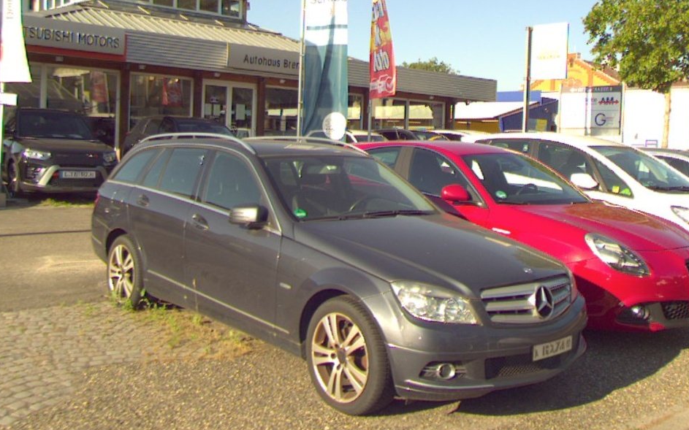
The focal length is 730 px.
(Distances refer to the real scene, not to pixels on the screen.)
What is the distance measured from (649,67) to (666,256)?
33313 mm

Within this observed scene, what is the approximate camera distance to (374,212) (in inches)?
190

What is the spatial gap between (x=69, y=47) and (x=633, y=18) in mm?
28217

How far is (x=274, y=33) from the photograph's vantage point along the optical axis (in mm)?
26034

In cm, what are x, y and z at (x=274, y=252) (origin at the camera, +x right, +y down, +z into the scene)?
(-44, 22, 453)

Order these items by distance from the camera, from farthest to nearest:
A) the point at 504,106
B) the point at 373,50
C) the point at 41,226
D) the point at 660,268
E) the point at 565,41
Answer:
1. the point at 504,106
2. the point at 565,41
3. the point at 373,50
4. the point at 41,226
5. the point at 660,268

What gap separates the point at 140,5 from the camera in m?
23.6

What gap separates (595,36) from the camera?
121ft

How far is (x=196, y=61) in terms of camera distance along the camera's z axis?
18169 mm

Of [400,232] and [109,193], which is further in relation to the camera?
[109,193]

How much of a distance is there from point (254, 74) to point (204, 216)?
52.8ft

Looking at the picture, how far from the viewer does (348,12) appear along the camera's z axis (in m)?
15.5

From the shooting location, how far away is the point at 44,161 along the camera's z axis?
12318 millimetres

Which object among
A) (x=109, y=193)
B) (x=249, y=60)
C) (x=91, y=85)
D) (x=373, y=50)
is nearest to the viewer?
(x=109, y=193)

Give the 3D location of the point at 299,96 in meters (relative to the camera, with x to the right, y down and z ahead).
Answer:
(-0.99, -2.54, 15.90)

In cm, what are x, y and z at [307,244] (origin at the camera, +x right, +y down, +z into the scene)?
(-22, 17, 438)

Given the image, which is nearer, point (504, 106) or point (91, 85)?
point (91, 85)

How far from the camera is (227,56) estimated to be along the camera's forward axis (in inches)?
731

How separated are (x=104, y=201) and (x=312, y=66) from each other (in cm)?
1013

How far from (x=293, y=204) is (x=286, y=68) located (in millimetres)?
15745

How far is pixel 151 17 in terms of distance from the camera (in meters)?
22.8

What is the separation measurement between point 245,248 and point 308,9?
39.5 feet

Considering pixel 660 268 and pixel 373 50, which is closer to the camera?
pixel 660 268
